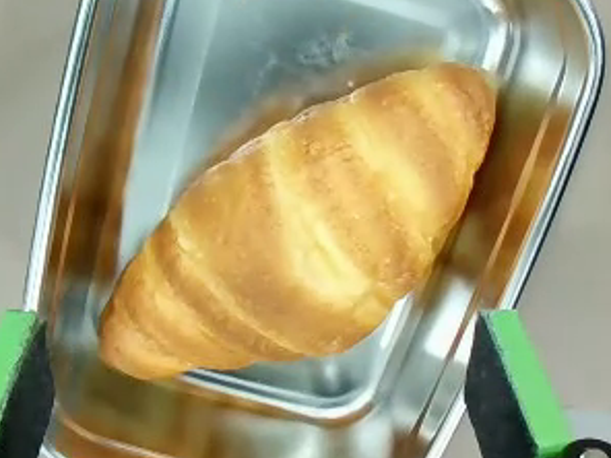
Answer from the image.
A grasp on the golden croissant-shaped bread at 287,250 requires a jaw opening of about 64mm.
